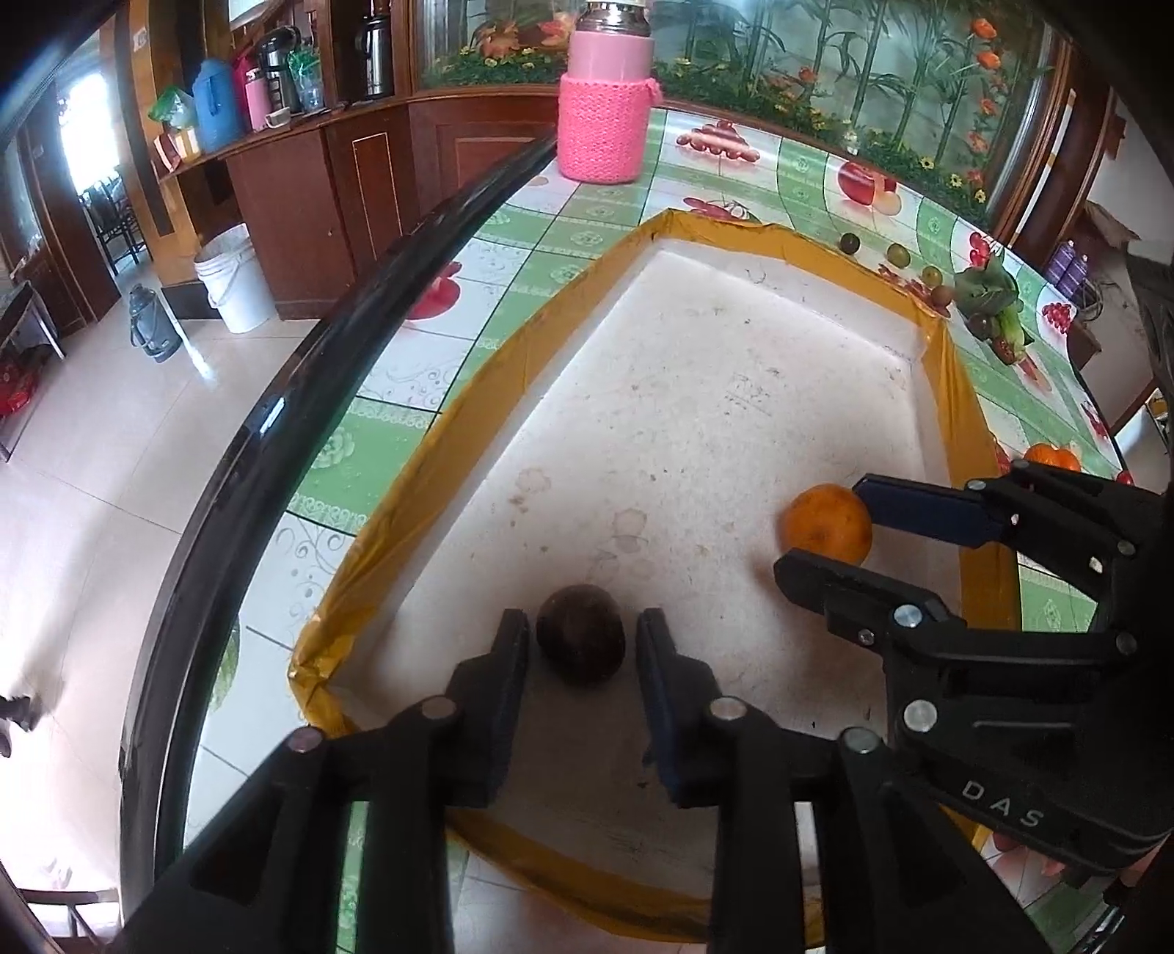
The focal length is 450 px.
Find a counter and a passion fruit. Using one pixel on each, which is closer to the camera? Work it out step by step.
Counter: at (411, 367), depth ≈ 18.4 cm
Passion fruit: at (581, 635), depth ≈ 10.9 cm
Comparison: 10.9 < 18.4
Closer: passion fruit
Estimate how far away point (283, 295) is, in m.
1.215
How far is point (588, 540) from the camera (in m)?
0.147
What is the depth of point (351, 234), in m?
1.048
